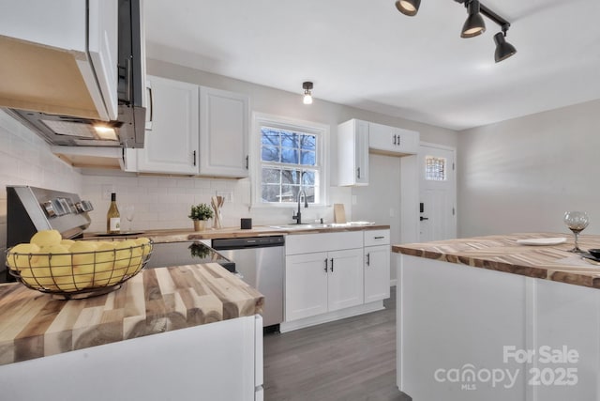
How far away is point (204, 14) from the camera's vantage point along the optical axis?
6.56 ft

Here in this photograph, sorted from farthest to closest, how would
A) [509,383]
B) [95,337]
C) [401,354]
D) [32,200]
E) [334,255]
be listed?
[334,255] > [401,354] > [509,383] > [32,200] > [95,337]

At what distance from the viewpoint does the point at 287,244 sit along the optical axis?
256 centimetres

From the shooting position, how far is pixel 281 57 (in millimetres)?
2578

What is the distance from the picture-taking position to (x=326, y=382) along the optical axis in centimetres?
183

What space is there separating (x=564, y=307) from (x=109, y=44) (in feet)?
5.48

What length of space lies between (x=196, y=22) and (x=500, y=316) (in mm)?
2584

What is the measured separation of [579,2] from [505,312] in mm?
2181

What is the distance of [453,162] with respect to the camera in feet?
16.3

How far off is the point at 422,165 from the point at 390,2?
10.4 ft

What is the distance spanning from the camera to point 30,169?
122 cm

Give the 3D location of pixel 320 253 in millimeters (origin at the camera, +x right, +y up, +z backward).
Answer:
(195, -508, -2732)

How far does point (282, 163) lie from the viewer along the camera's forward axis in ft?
10.9

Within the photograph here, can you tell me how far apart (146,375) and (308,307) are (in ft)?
7.27

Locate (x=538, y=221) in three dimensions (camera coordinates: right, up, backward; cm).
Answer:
(338, -29, -401)

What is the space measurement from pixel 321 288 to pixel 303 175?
1.41 m

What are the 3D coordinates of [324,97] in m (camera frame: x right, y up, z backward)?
(0.31, 1.28, -3.49)

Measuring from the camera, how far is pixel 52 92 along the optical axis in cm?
79

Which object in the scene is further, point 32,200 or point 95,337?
point 32,200

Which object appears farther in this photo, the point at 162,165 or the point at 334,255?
the point at 334,255

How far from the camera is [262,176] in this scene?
10.6 feet

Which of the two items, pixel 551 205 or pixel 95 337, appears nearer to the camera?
pixel 95 337

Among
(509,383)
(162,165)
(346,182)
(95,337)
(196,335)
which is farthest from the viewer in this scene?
(346,182)
